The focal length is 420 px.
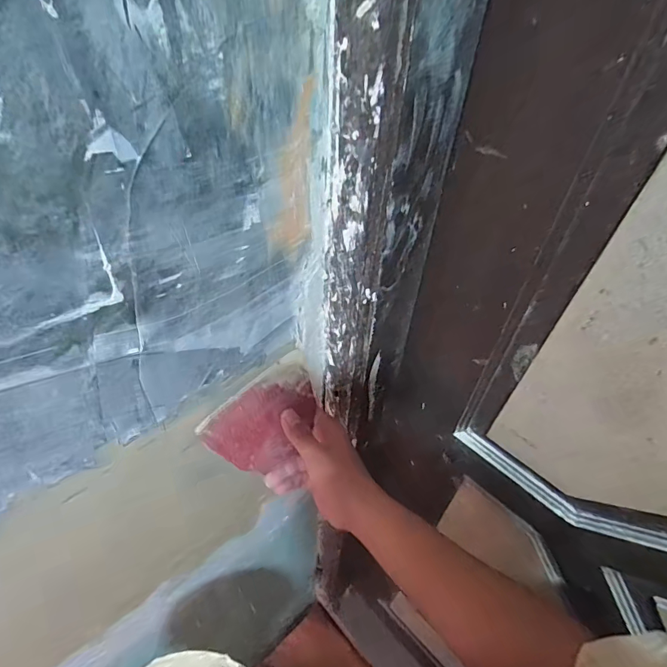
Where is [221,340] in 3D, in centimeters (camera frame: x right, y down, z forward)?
(-9.4, 0.7, 34.7)

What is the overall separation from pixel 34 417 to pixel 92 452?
60mm

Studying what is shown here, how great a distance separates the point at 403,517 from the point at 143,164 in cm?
34.8

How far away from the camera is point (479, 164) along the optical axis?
340mm

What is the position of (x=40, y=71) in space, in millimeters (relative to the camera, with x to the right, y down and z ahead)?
(-124, -110, 180)

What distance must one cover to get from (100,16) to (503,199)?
27.7 centimetres

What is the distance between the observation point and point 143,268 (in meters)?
0.260

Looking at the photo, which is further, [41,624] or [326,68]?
[41,624]

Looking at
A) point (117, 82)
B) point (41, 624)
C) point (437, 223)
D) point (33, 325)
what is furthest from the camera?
point (41, 624)

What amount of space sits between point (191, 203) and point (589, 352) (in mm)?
320

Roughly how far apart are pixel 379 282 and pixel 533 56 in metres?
0.182

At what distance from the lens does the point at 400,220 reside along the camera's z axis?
0.342 metres

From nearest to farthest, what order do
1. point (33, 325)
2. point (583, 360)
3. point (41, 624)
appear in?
point (33, 325) → point (583, 360) → point (41, 624)

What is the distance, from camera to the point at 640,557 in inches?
15.80

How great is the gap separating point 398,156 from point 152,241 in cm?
17.2

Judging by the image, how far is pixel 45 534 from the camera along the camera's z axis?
0.444 metres

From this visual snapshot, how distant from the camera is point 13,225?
0.659ft

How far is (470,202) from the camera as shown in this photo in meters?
0.358

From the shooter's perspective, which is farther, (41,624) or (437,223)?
(41,624)

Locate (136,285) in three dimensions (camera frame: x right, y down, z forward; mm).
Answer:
(-125, -30, 263)

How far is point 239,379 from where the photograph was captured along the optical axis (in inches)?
15.23

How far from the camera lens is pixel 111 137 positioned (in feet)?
0.695

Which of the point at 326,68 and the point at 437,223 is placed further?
the point at 437,223
